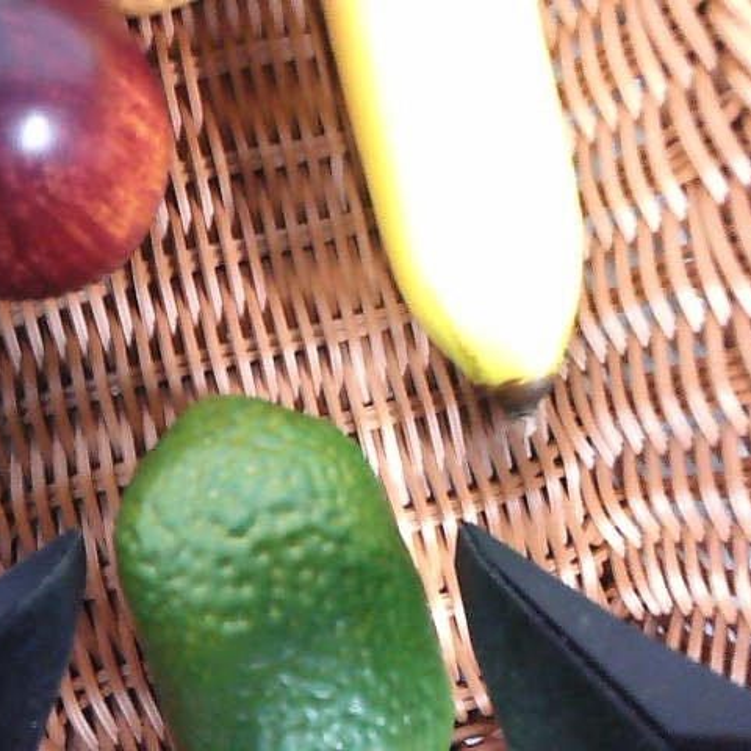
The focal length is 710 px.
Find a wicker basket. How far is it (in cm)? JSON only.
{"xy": [276, 298], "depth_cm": 17.0}
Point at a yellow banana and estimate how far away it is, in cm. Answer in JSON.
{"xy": [463, 172], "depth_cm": 13.3}
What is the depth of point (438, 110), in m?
0.13
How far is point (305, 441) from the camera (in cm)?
11.8
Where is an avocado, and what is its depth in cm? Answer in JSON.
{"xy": [276, 596], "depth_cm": 11.0}
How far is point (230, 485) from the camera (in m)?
0.11
